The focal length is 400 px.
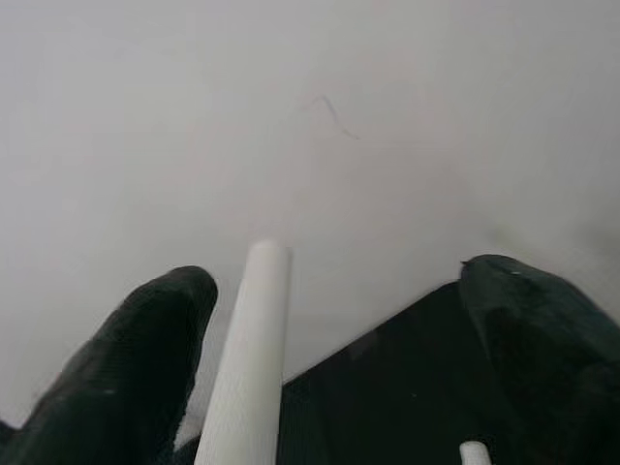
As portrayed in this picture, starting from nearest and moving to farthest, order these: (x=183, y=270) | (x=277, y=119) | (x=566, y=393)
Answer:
(x=566, y=393)
(x=183, y=270)
(x=277, y=119)

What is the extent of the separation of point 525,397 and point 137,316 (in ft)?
0.24

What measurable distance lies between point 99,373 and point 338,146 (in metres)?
0.51

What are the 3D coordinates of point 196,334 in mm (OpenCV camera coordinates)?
(-26, 22, 86)

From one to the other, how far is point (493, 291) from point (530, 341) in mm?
15

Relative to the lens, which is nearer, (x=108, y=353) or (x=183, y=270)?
(x=108, y=353)

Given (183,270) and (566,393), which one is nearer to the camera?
(566,393)

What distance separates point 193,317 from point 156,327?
12 mm

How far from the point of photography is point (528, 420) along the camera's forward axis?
7.1 cm

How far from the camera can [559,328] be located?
0.221 feet

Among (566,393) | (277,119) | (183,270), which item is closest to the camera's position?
(566,393)

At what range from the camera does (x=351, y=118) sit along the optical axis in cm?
52.9

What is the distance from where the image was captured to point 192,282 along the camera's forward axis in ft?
0.30

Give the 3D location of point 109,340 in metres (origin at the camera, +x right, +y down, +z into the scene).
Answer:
(-0.035, 0.018, 0.068)

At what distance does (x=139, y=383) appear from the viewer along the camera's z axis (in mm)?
65

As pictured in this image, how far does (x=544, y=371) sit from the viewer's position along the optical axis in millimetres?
68

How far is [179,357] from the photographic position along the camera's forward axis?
0.08 metres

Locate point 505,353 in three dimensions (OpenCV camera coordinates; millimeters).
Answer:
(37, 23, 79)

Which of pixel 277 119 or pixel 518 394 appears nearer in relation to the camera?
pixel 518 394

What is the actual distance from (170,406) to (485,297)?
0.07 m

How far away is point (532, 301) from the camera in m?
0.07

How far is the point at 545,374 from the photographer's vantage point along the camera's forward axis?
0.07 meters
